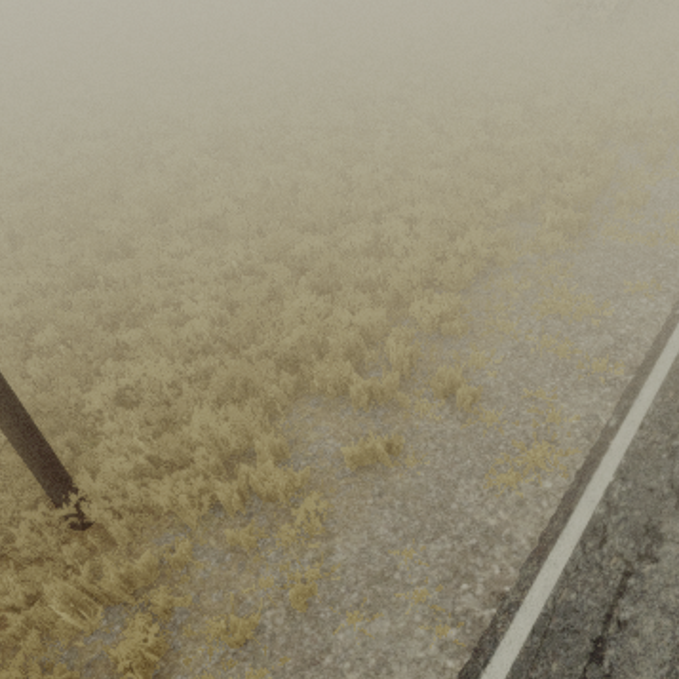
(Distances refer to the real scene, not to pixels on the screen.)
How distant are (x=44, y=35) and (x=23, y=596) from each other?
31.4 m

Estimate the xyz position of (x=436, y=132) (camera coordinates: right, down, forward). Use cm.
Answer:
(241, -496, 1530)

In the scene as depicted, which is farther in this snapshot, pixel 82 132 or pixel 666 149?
pixel 82 132

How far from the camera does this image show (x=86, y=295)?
32.7 feet

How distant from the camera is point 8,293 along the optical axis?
1040cm

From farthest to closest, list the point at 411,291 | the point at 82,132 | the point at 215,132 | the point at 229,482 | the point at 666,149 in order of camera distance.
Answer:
the point at 82,132 → the point at 215,132 → the point at 666,149 → the point at 411,291 → the point at 229,482

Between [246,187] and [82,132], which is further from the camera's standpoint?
[82,132]

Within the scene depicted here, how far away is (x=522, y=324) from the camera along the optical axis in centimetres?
853

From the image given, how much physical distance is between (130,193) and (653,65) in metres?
13.9

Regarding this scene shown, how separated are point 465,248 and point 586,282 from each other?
1916mm

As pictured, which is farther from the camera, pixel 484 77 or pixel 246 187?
pixel 484 77

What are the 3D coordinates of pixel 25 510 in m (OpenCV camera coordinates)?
(-3.51, 1.96, 6.89)

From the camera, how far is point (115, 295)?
10.6 m

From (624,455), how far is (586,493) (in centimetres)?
69

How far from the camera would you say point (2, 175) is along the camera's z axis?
1546 cm

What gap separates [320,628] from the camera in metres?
5.28

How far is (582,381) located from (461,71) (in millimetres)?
13271

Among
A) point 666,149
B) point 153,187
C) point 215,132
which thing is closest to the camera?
point 666,149

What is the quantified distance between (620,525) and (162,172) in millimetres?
12954

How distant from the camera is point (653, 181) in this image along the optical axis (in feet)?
37.5

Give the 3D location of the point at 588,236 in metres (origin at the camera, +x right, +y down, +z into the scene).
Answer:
(4.20, -1.68, 10.21)

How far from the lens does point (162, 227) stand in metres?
12.7

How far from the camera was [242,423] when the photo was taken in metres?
7.29
